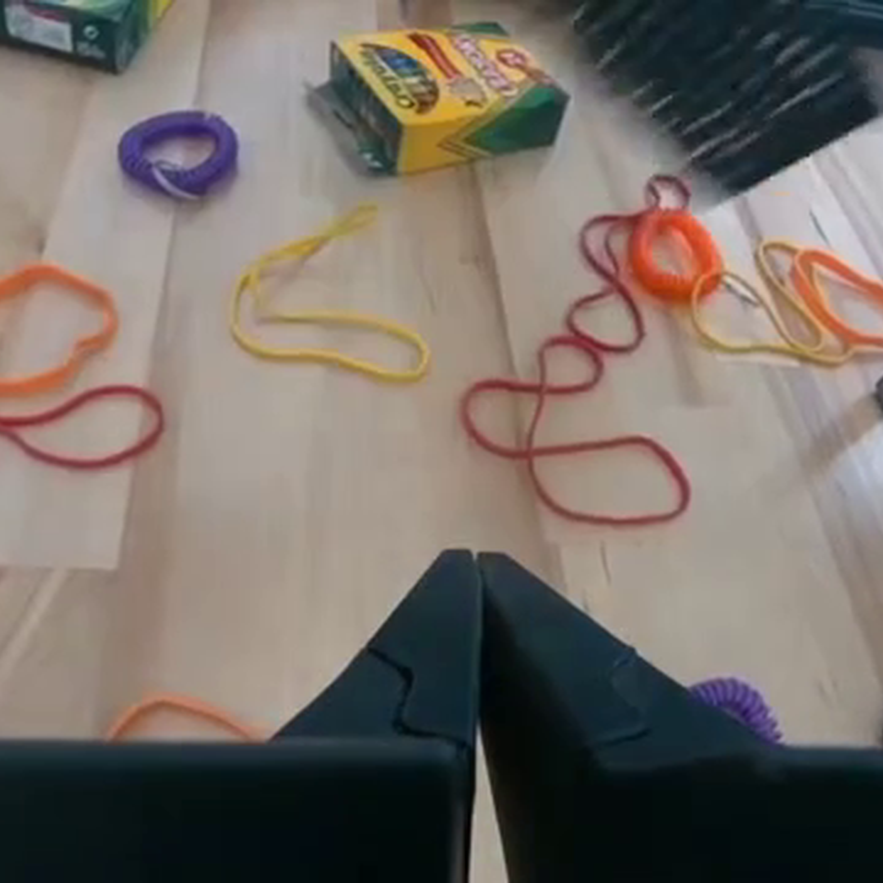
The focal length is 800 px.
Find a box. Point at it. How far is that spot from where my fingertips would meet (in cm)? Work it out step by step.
Where the fingertips would meet: pixel (487, 581), depth: about 10.9 cm
Box: pixel (435, 99), depth: about 36.9 cm
Ahead = object depth - fingertip depth = 36.9 - 10.9 = 26.0 cm
Right of the fingertips: about 0.1 cm
Down from the fingertips: about -18.1 cm
Total distance = sqrt(ahead^2 + right^2 + down^2) = sqrt(26.0^2 + 0.1^2 + (-18.1)^2) = 31.7 cm
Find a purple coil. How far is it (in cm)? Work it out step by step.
Pixel: (168, 180)
Edge pixels: (118, 155), (236, 155)
Size in pixels = 236 - 118 = 118 px
Actual size: about 5.0 cm
Distance = focal length * actual size / size in pixels = 800 * 5.0 / 118 = 33.9 cm
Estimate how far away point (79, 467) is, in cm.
25.8
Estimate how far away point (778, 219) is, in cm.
41.3
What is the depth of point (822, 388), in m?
0.346
